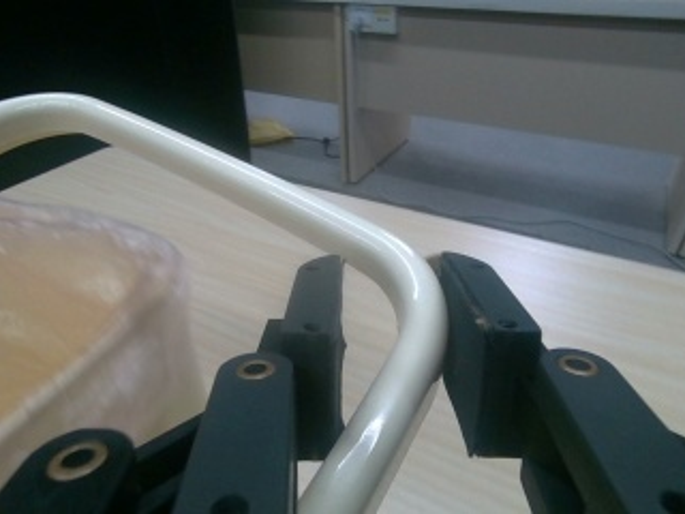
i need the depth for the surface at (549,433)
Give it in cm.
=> Roughly 6.7 centimetres.
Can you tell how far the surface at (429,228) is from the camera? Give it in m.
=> Roughly 0.477 metres.
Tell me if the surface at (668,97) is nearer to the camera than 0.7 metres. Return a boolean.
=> False
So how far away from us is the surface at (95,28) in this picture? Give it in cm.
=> Roughly 109.1 centimetres.
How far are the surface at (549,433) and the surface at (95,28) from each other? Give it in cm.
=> Roughly 131.7 centimetres.
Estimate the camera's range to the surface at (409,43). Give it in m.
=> Roughly 1.557 metres.
